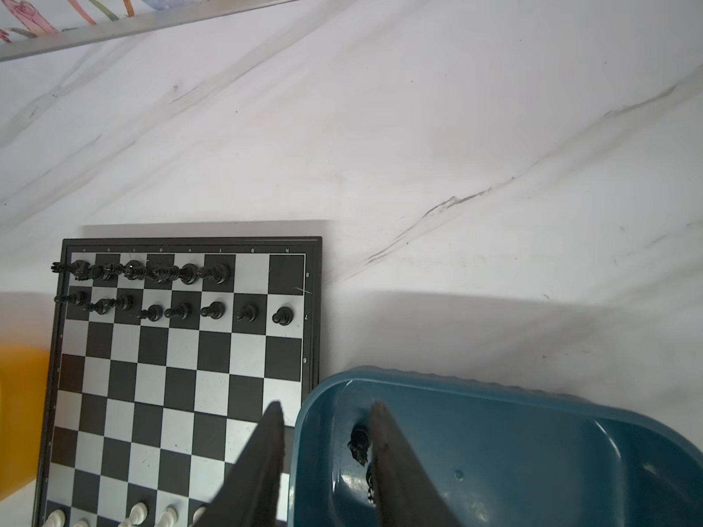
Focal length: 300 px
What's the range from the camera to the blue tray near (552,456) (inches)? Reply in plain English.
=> It's about 9.8 inches away.
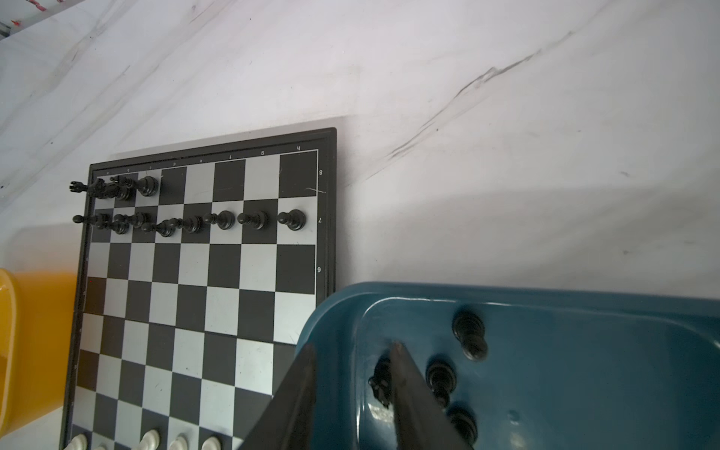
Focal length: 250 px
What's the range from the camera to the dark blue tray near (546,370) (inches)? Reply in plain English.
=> It's about 6.1 inches away.
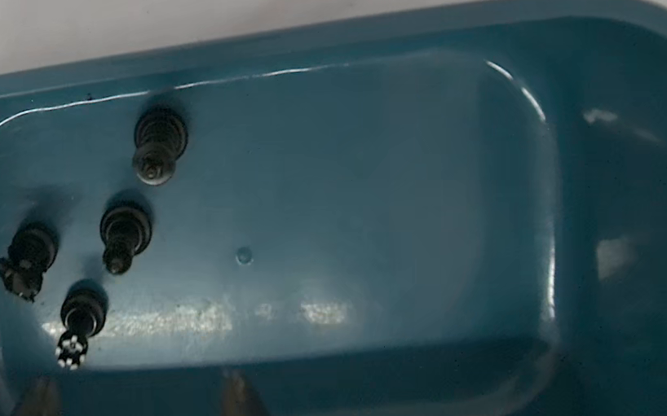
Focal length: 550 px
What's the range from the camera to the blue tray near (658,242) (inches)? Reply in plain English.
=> It's about 8.0 inches away.
